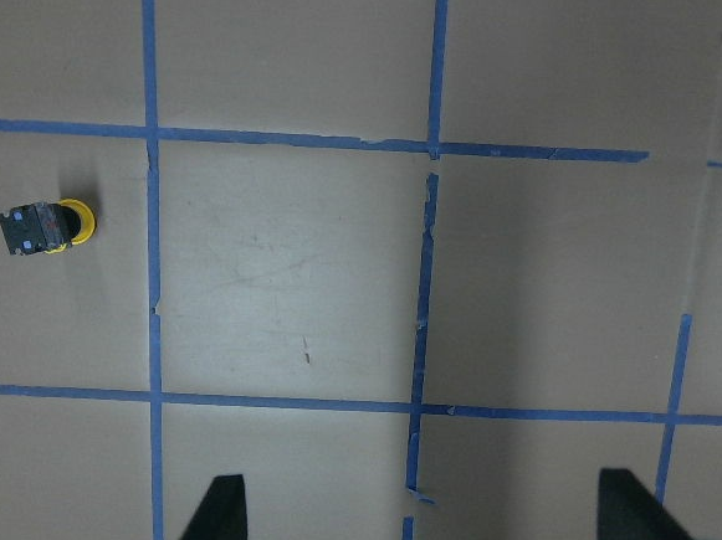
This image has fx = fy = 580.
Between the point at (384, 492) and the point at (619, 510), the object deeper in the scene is the point at (384, 492).
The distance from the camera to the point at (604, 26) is 47.5 cm.
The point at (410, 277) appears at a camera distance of 51.4 cm.
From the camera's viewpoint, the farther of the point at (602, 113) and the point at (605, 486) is the point at (602, 113).
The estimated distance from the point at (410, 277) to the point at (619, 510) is 38.8 cm.
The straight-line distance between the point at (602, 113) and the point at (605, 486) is 42.1 cm.
